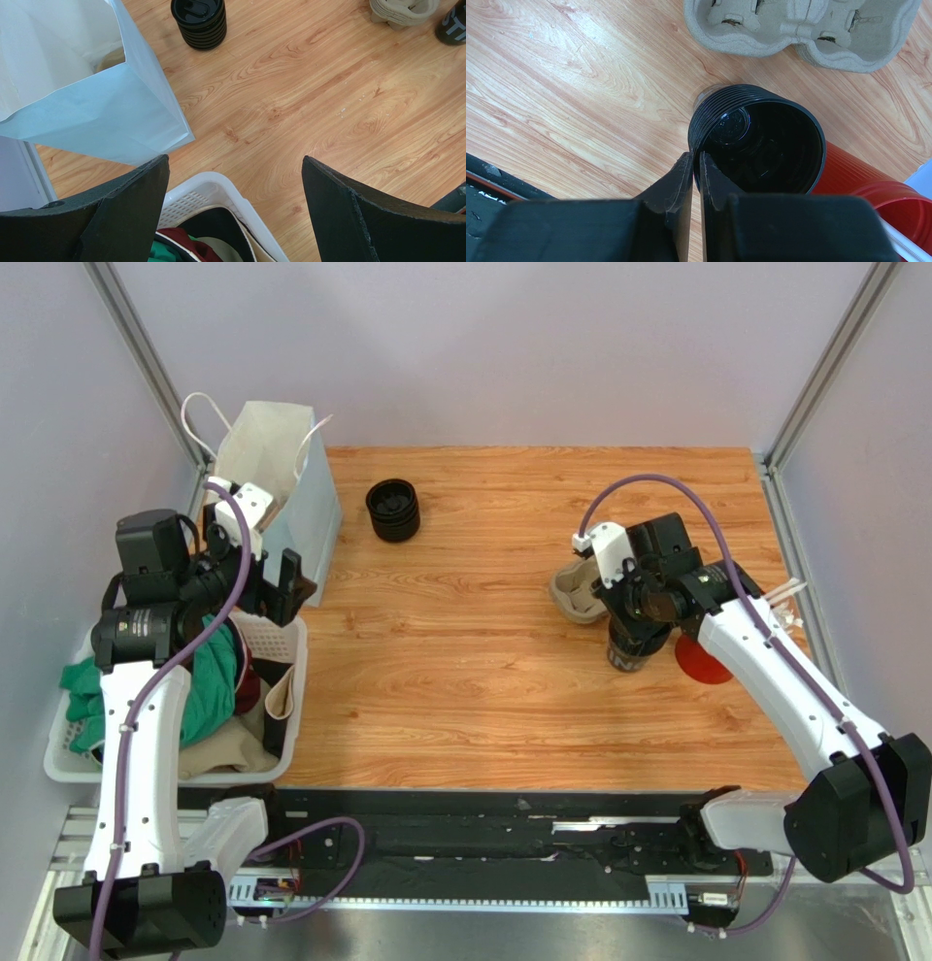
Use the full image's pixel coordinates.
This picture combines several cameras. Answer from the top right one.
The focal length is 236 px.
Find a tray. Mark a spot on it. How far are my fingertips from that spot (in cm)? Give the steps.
Where the fingertips would meet: at (694, 157), depth: about 14.9 cm
Tray: at (728, 48), depth: about 20.7 cm
Ahead = object depth - fingertip depth = 20.7 - 14.9 = 5.8 cm
Right of the fingertips: about 2.9 cm
Down from the fingertips: about -8.9 cm
Total distance = sqrt(ahead^2 + right^2 + down^2) = sqrt(5.8^2 + 2.9^2 + (-8.9)^2) = 11.0 cm
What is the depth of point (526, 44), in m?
0.243
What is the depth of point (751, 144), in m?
0.213
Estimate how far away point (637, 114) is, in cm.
28.1
